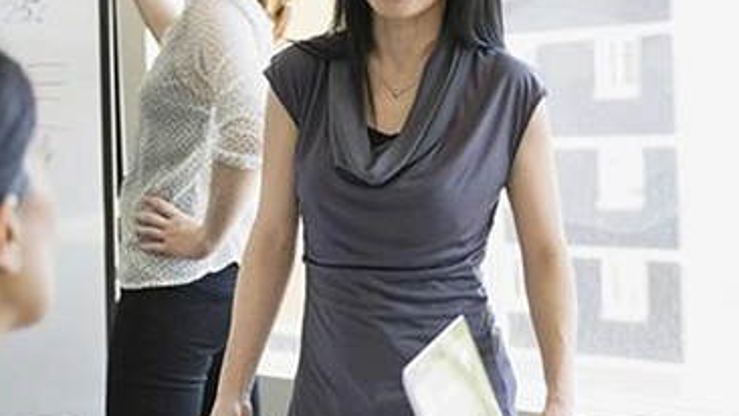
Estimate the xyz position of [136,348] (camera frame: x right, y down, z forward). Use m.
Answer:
(-0.39, 0.23, 2.41)

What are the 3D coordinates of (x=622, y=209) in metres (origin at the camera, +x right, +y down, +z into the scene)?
(0.53, 0.00, 3.05)

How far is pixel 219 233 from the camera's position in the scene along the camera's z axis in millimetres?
2430

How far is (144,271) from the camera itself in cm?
245

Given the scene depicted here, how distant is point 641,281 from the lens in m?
3.03

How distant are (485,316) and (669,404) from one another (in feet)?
4.12

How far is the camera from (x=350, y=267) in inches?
72.8

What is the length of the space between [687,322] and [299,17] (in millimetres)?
1349

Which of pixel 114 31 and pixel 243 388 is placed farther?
pixel 114 31

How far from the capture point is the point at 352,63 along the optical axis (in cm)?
193

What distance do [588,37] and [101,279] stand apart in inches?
45.2

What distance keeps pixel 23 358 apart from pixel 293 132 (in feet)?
4.06

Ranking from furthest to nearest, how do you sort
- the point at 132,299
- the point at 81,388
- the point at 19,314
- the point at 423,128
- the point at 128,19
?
the point at 128,19 → the point at 81,388 → the point at 132,299 → the point at 423,128 → the point at 19,314

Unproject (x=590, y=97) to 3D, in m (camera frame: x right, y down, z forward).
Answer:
(0.47, -0.24, 3.11)

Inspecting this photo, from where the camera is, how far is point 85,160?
290 cm

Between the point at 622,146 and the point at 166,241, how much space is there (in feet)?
3.55

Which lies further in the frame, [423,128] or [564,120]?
[564,120]

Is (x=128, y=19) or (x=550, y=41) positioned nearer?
(x=550, y=41)

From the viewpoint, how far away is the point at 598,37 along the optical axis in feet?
10.1

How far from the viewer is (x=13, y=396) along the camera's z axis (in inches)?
115

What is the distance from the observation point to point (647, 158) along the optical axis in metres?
3.01

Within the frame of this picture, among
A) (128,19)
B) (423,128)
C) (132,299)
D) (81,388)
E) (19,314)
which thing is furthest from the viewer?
(128,19)

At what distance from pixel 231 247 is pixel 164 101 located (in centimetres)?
28
